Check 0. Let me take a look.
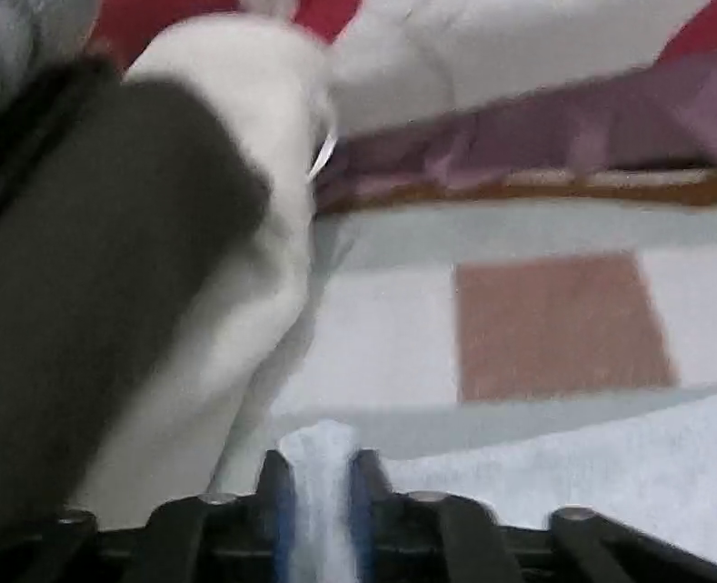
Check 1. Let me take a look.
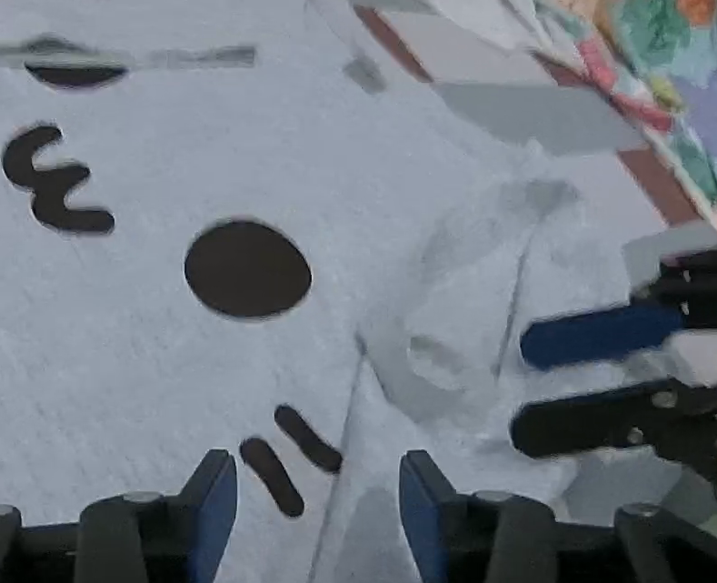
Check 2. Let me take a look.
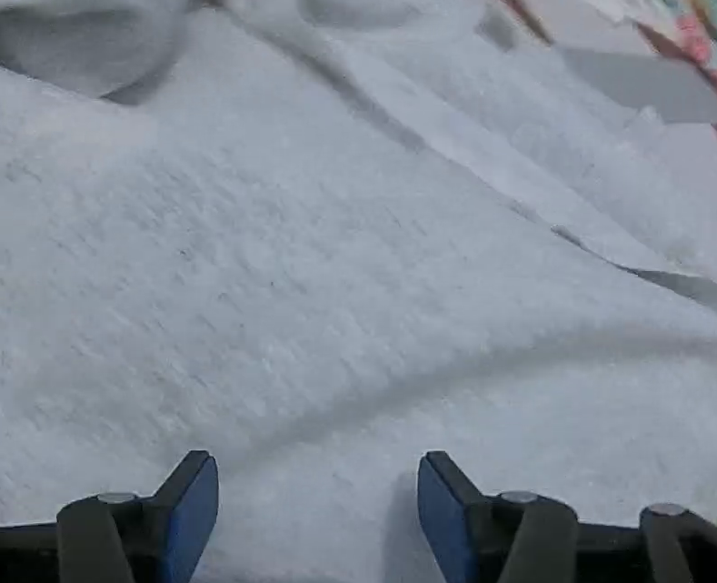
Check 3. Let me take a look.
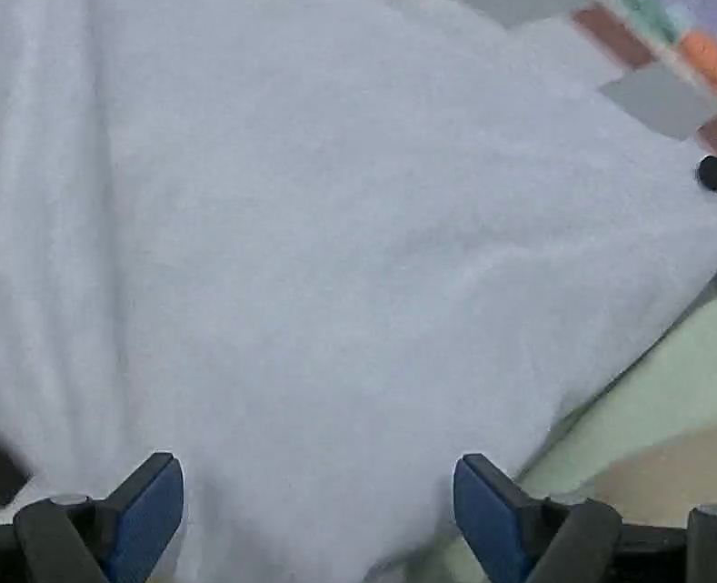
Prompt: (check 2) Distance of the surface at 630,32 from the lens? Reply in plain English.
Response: In camera coordinates, the surface at 630,32 has a depth of 44.1 centimetres.

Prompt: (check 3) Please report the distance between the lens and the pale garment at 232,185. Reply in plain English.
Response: The distance from the camera to the pale garment at 232,185 is 27.7 centimetres.

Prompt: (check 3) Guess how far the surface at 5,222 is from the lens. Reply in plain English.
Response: The surface at 5,222 has a depth from the camera of 23.2 centimetres.

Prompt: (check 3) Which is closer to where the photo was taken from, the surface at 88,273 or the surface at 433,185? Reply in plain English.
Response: Of the surface at 88,273 and the surface at 433,185, the camera is closer to the surface at 88,273.

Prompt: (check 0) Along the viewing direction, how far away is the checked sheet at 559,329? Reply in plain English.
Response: The photo places the checked sheet at 559,329 at a depth of 24.2 centimetres.

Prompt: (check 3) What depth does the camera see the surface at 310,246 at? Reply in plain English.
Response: The estimated depth of the surface at 310,246 from the camera is 27.2 centimetres.

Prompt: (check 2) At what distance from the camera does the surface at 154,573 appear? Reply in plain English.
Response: The distance between the camera and the surface at 154,573 comes out to 8.9 centimetres.

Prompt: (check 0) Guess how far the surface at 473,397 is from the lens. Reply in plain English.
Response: The surface at 473,397 sits 22.4 centimetres from the camera.

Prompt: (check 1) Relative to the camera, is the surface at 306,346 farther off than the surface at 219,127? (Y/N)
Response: N

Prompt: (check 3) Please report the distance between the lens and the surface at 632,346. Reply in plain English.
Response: The photo places the surface at 632,346 at a depth of 28.8 centimetres.

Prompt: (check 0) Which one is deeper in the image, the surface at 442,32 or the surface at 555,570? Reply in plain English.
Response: Between the surface at 555,570 and the surface at 442,32, the greater distance from the camera belongs to the surface at 442,32.

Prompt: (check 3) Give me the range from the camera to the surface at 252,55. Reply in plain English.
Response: The depth of the surface at 252,55 is 32.4 centimetres.

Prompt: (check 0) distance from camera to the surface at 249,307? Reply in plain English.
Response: The surface at 249,307 has a depth from the camera of 19.8 centimetres.

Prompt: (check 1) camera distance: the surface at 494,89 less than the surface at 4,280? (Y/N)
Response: N

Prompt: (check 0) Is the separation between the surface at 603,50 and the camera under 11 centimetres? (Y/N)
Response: N

